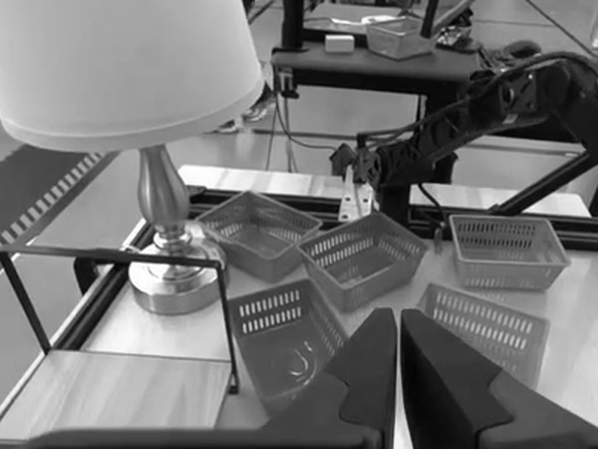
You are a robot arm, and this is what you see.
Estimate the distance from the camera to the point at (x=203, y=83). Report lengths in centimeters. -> 44.1 cm
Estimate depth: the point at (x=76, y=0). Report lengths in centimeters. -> 38.2 cm
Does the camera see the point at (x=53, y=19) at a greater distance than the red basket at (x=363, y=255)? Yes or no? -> no
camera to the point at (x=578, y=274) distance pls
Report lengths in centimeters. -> 66.6 cm
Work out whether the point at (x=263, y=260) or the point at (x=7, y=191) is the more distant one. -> the point at (x=7, y=191)
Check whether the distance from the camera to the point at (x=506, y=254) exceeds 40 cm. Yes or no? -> yes
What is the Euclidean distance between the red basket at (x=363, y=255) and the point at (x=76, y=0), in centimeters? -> 46.8 cm
